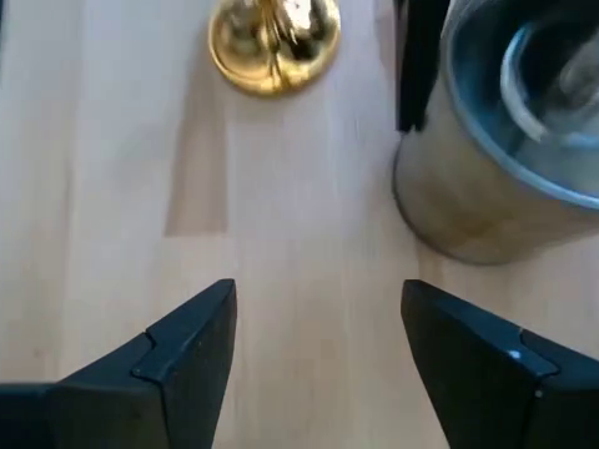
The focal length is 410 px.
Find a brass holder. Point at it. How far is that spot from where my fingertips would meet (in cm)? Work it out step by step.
Where the fingertips would meet: at (328, 292), depth ≈ 10.9 cm
Brass holder: at (273, 36), depth ≈ 19.3 cm
Ahead = object depth - fingertip depth = 19.3 - 10.9 = 8.4 cm
Right of the fingertips ≈ -1.8 cm
Down from the fingertips ≈ -10.8 cm
Total distance = sqrt(ahead^2 + right^2 + down^2) = sqrt(8.4^2 + (-1.8)^2 + (-10.8)^2) = 13.8 cm
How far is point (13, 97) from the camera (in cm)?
22.2
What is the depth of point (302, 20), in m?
0.19
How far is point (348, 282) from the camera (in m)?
0.18
